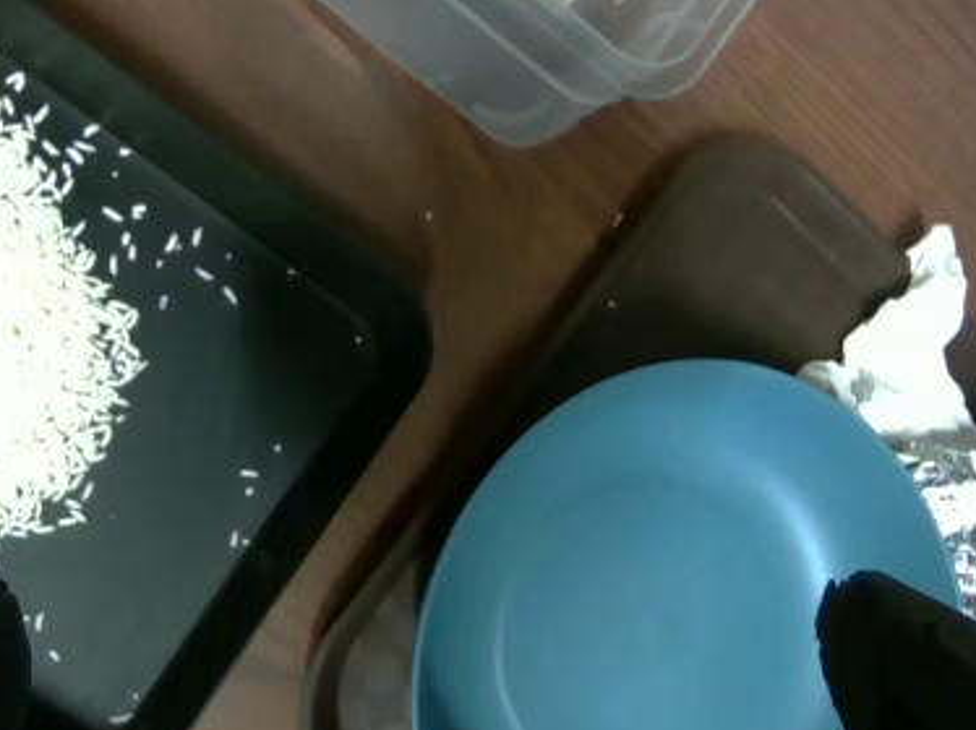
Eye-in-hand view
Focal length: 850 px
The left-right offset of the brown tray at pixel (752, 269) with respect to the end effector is 137 mm right.
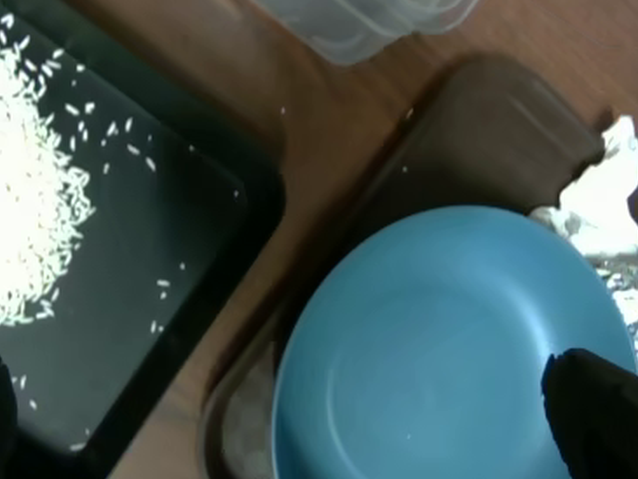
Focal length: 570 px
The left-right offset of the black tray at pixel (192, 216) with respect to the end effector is 43 mm left.
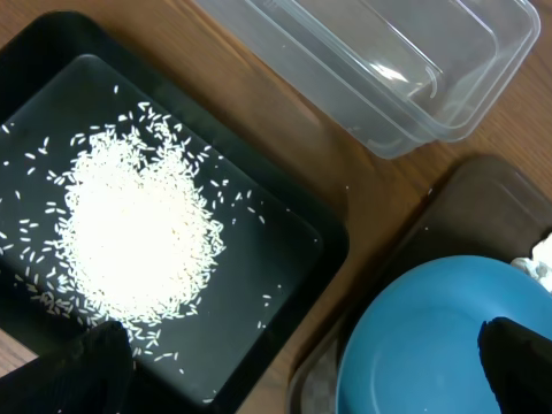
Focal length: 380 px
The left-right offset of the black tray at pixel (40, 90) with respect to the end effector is 199 mm left.
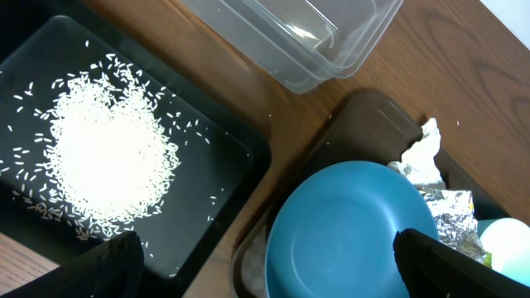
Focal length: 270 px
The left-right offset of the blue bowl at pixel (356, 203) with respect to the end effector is 108 mm right.
